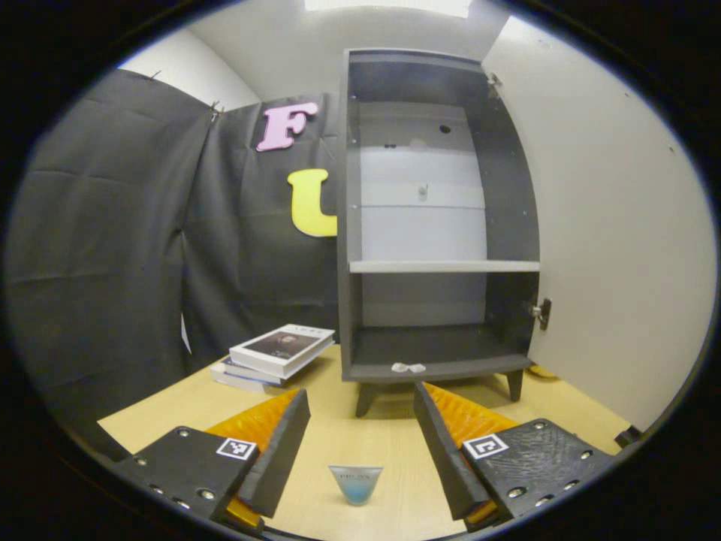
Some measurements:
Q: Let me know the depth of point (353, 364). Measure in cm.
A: Estimated at 41.6 cm.
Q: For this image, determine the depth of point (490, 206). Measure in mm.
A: Maybe 579 mm.
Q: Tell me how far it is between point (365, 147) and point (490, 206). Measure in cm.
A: Close to 41.8 cm.
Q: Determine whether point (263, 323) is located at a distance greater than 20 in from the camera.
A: yes
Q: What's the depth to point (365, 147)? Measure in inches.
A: Depth: 25.4 in.
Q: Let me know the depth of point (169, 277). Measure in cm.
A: 78.3 cm or so.
